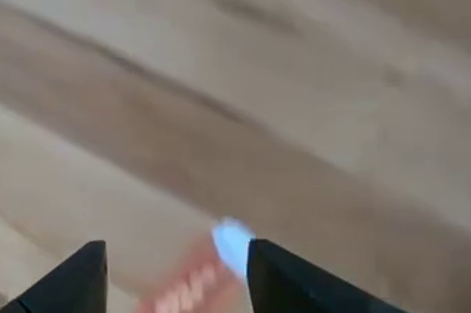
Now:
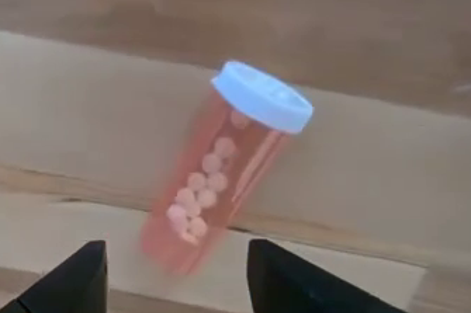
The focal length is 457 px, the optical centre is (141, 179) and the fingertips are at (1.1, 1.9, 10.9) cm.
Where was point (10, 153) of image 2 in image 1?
[57, 228]
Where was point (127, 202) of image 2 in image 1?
[126, 288]
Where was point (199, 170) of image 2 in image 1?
[186, 282]
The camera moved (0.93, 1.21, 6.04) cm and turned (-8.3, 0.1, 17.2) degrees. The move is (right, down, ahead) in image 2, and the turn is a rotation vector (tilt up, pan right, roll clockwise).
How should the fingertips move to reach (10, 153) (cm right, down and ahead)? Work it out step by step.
In image 1: (57, 228)
Lens distortion: small
With the camera's turn undone = (57, 228) rotated by (8.3, -0.1, -17.2) degrees = (65, 185)
Shift in x = 65 - 10 = 55 px
Pixels from centre = 65 - 141 = -76 px
Depth = (focal length * move right - pixels from centre * move ahead) / shift = (457 * 0.93 - (-76) * 6.04) / 55 = (425.01 - (-459.04)) / 55 = 884.05 / 55 = 16.1 cm
Right of the camera = (x - centre x) * depth / focal length = (10 - 141) * 16.1 / 457 = -4.6 cm
Down from the camera = (y - centre y) * depth / focal length = (153 - 179) * 16.1 / 457 = -0.9 cm
Offset = (right, down, depth) - fingertips = (-4.6, -0.9, 16.1) - (1.1, 1.9, 10.9) = (-5.7, -2.8, 5.2) cm
Would the fingertips close on that exact spot? no
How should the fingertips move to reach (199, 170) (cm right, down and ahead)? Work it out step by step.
In image 1: (186, 282)
Lens distortion: small
With the camera's turn undone = (186, 282) rotated by (8.3, -0.1, -17.2) degrees = (202, 198)
Shift in y = 198 - 170 = 28 px
Pixels from centre = 198 - 179 = 19 px
Depth = (focal length * move down - pixels from centre * move ahead) / shift = (457 * 1.21 - 19 * 6.04) / 28 = (552.97 - 114.76) / 28 = 438.21 / 28 = 15.7 cm
Right of the camera = (x - centre x) * depth / focal length = (199 - 141) * 15.7 / 457 = 2.0 cm
Down from the camera = (y - centre y) * depth / focal length = (170 - 179) * 15.7 / 457 = -0.3 cm
Offset = (right, down, depth) - fingertips = (2.0, -0.3, 15.7) - (1.1, 1.9, 10.9) = (0.9, -2.2, 4.8) cm
Would the fingertips close on that exact spot? no
